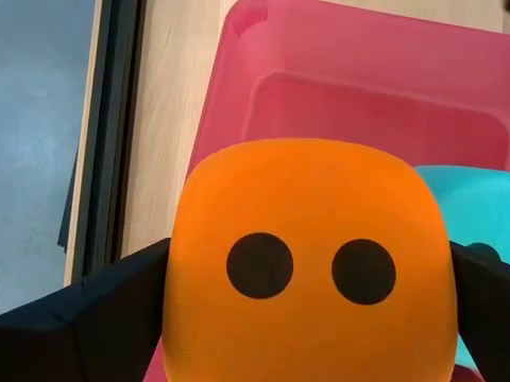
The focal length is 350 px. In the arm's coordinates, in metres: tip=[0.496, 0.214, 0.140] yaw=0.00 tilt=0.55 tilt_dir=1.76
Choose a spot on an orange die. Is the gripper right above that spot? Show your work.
Orange die: at (310, 266)
Going straight down, the gripper lands at: (302, 254)
Gap right in the image ≈ 0.002 m
Gap up in the image ≈ -0.004 m
Image right, in the arm's axes = (cos(yaw), sin(yaw)) = (cos(0.00), sin(0.00)) = (1.000, 0.000)
Image up, in the arm's axes = (-sin(yaw), cos(yaw)) = (0.000, 1.000)
Move = gap right × image right + gap up × image up = 0.002 × (1.000, 0.000) + (-0.004) × (0.000, 1.000) = (0.002, -0.004) m
Target = tip + move = (0.496, 0.214) + (0.002, -0.004) = (0.498, 0.210) m
Length of the move = √(0.002² + (-0.004)²) = 0.004 m
Lined up (within 0.02 m)? 0.004 < 0.02, so yes
